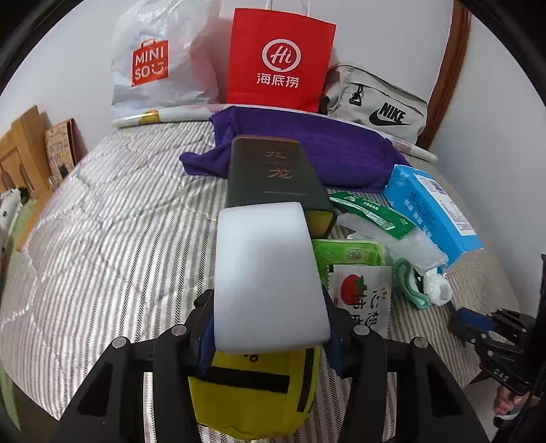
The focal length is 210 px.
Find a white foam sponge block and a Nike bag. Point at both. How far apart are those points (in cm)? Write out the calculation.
White foam sponge block: pixel (270, 306), depth ≈ 8.8 cm
Nike bag: pixel (357, 96), depth ≈ 40.5 cm
Offset across the image ≈ 43.9 cm
Depth offset = 40.5 − 8.8 = 31.7 cm
Straight-line distance = √(offset across the image² + depth offset²) = √(43.9² + 31.7²) = 54.1 cm
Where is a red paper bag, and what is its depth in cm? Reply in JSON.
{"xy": [273, 56], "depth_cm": 33.2}
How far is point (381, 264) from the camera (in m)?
0.148
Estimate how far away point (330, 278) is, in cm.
14.1
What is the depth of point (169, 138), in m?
0.314
